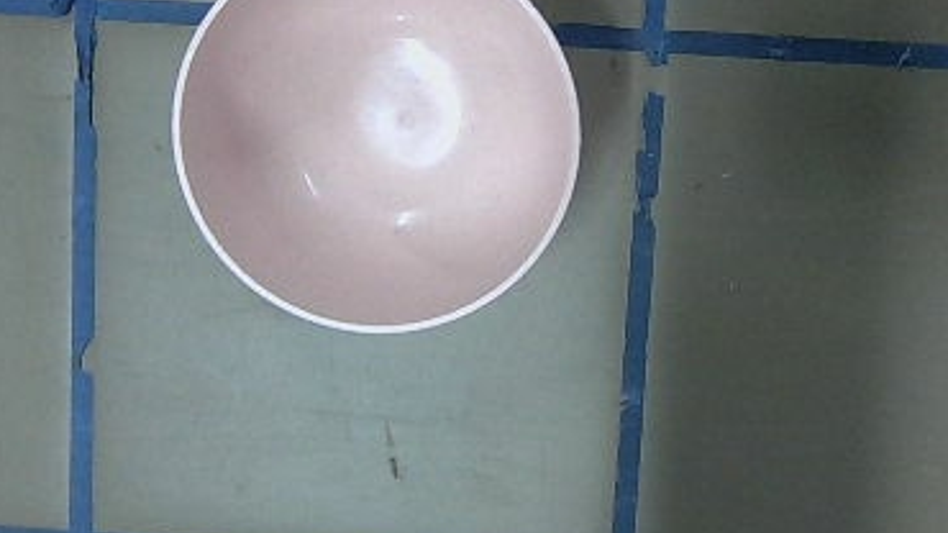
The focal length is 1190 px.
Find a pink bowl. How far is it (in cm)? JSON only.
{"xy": [380, 116], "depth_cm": 49.5}
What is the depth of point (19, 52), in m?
0.502
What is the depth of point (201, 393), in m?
0.519
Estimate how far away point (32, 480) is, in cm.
52.6
